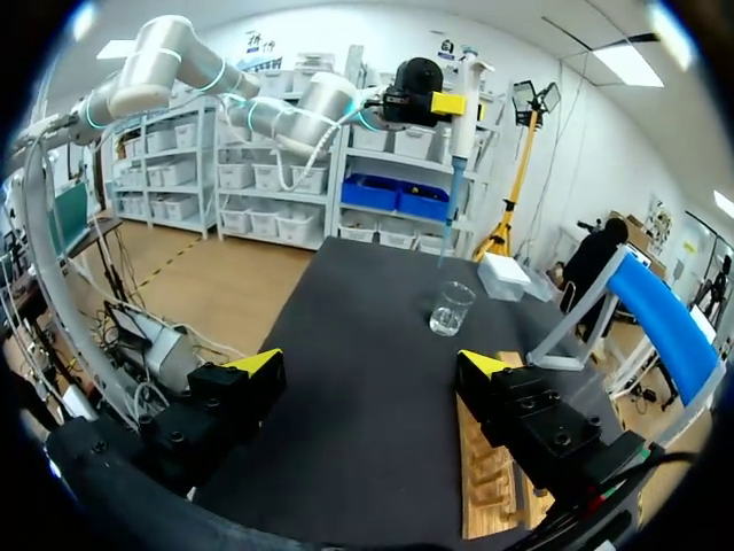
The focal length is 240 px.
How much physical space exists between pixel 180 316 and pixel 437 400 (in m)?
1.628

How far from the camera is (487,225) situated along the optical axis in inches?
89.10

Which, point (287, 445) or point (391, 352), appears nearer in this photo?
point (287, 445)

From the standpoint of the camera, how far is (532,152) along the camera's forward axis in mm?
1793

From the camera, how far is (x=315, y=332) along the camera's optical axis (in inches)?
15.10

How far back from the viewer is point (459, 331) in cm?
43.4

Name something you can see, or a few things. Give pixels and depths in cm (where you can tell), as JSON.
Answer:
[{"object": "beaker", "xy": [450, 308]}, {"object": "pipette", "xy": [463, 137], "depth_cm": 23.0}]

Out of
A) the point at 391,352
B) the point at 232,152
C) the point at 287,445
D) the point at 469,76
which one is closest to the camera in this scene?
the point at 469,76

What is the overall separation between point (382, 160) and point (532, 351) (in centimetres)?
212.7

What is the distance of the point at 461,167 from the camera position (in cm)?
25.3

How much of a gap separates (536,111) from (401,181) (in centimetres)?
138.1

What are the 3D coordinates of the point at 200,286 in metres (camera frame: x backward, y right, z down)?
(-1.486, -1.290, 0.134)

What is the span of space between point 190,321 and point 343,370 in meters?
1.419

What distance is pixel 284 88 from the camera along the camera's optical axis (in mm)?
1450

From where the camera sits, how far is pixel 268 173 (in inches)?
69.10

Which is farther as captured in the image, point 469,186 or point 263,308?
point 469,186

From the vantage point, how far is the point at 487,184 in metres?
1.642

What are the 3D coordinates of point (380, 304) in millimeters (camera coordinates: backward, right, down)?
(-471, 16, 71)
